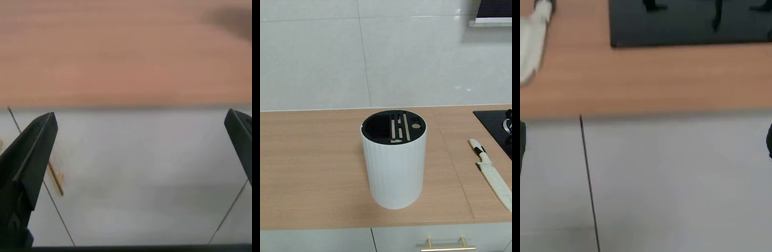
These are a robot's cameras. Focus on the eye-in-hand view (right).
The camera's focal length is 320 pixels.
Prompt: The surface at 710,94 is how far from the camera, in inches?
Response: 11.1 in.

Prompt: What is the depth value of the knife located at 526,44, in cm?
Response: 31.7 cm.

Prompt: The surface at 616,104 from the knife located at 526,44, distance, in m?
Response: 0.121 m.

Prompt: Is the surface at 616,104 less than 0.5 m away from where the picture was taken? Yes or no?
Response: Yes.

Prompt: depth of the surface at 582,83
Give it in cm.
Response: 28.7 cm.

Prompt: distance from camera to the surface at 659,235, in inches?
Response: 19.0 in.

